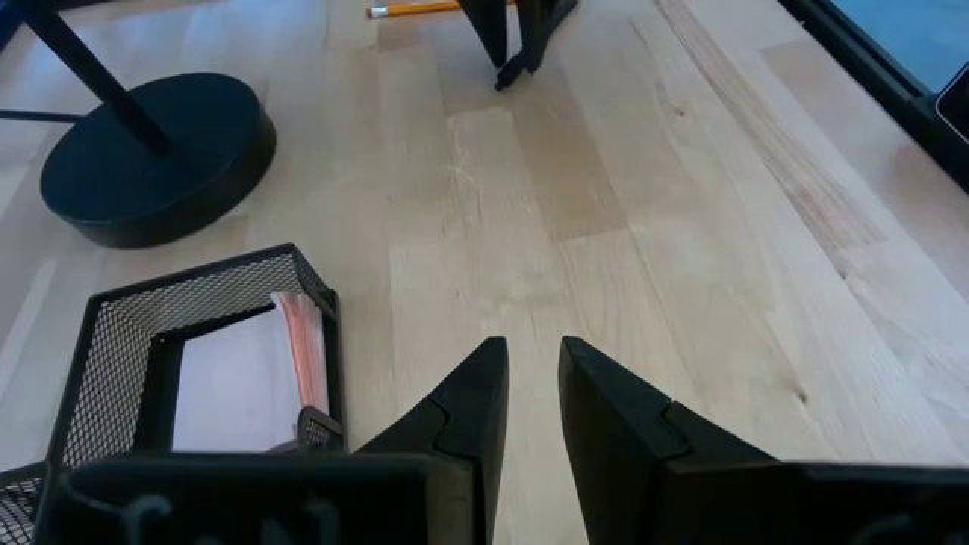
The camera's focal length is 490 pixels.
Q: Find the gripper-frame vertical offset from the pointing axis to the organizer at [199, 364].
A: 7.5 cm down.
Q: Approach-axis distance from fingertips to the organizer at [199, 364], please.
A: Approx. 12.8 cm.
Q: hmm, the organizer at [199, 364]... left of my hand or right?
A: Left.
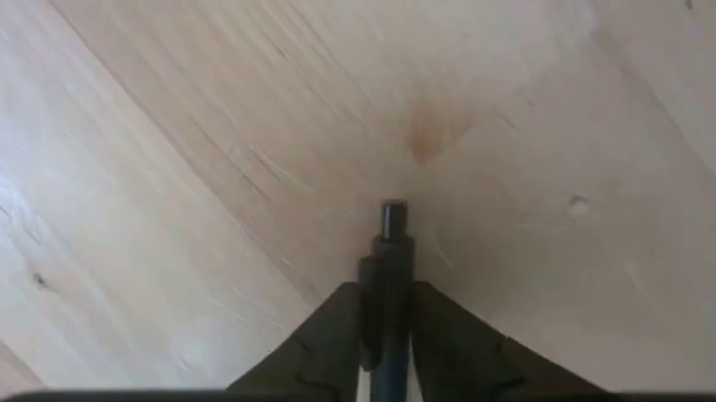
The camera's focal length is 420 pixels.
Q: Find the gripper-frame vertical offset from the pointing axis to the slim black pen at [388, 291].
A: 0.7 cm up.
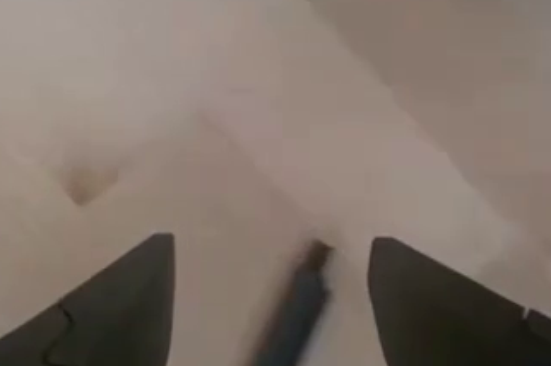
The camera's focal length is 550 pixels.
Q: Find the gripper-frame vertical offset from the pointing axis to the slim black pen.
A: 6.1 cm down.
